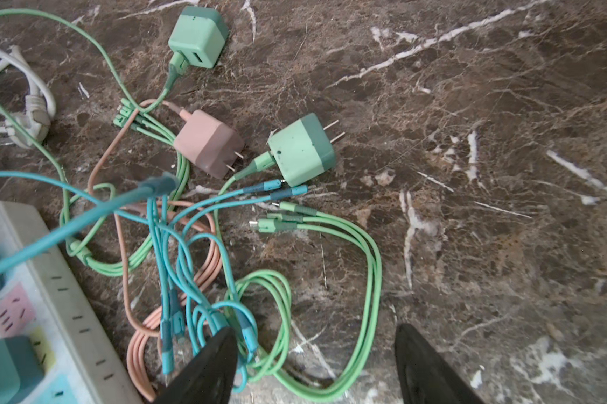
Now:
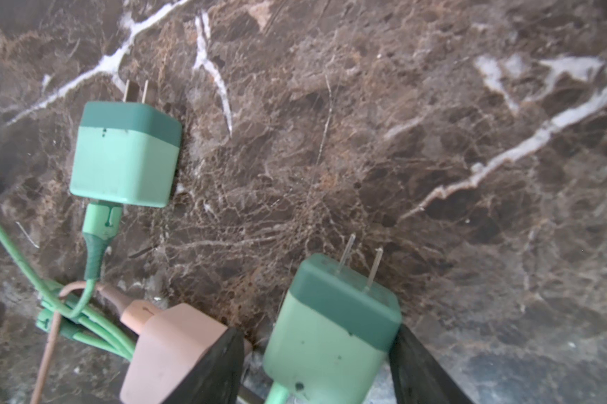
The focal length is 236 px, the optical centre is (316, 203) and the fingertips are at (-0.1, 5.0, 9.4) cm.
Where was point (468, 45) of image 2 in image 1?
[369, 21]
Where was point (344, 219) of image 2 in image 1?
[300, 85]
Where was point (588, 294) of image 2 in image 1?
[395, 123]
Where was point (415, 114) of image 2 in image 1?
[342, 45]
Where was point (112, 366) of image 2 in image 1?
[154, 149]
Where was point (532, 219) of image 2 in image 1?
[380, 92]
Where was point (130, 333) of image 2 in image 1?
[171, 132]
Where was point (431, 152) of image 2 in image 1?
[345, 61]
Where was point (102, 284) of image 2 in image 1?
[165, 100]
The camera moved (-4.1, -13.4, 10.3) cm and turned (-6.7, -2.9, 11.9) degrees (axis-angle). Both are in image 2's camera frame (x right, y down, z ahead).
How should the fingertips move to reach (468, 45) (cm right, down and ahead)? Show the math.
In image 1: (369, 21)
Lens distortion: small
Without the rotation = (369, 21) rotated by (6.7, 2.9, -11.9) degrees = (342, -39)
Disparity in x = 342 - 468 = -126 px
Pixels from centre = 342 - 316 = 26 px
Depth = (focal length * move right - pixels from centre * move ahead) / disparity = (236 * (-4.1) - 26 * 10.3) / (-126) = (-967.6 - 267.8) / (-126) = -1235.4 / (-126) = 9.8 cm
Right of the camera ~ 6.3 cm
Down from the camera ~ -6.2 cm
From the fingertips = (right, down, depth) - fingertips = (6.3, -6.2, 9.8) - (-0.1, 5.0, 9.4) = (6.4, -11.2, 0.4) cm
If I closed now, would that point be between the fingertips? no
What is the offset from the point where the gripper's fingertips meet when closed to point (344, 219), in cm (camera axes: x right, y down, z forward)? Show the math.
In image 1: (300, 85)
Lens distortion: small, but non-square pixels can throw off triangulation
Estimated depth ~ 11.2 cm
Right of the camera = (x - centre x) * depth / focal length = (344 - 316) * 11.2 / 236 = 1.3 cm
Down from the camera = (y - centre y) * depth / focal length = (219 - 203) * 11.2 / 236 = 0.8 cm
From the fingertips = (right, down, depth) - fingertips = (1.3, 0.8, 11.2) - (-0.1, 5.0, 9.4) = (1.4, -4.2, 1.8) cm
If I closed now, would that point be between the fingertips? no
